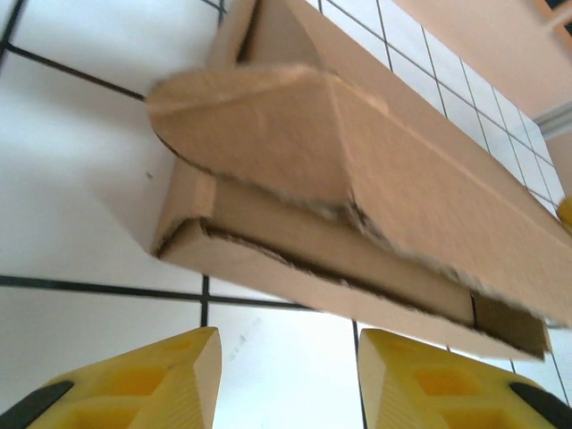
- What depth would a depth sensor at the camera report for the spot at pixel (21, 375)? A rough figure will do.
- 12 centimeters
- How far away does the spot at pixel (96, 145) sit from the point where this was shot? A rough figure will do.
- 16 centimeters
- I need the actual distance from the spot at pixel (110, 316) to the spot at pixel (505, 107), not the on-screen one. A rough figure will do.
- 69 centimeters
- Looking at this photo, what's the depth of the spot at pixel (110, 316)? A rough figure will do.
- 14 centimeters
- how far away is the spot at pixel (256, 390) from the spot at pixel (38, 333)
A rough figure will do.
- 9 centimeters
- Does the spot at pixel (38, 333) fall at a range of less than 20 centimeters from the camera? Return a boolean.
- true
- The spot at pixel (390, 364) is how far from the camera? A rough figure will do.
- 7 centimeters
- the spot at pixel (505, 107) further than 89 centimeters from cam
Return a boolean.
- false
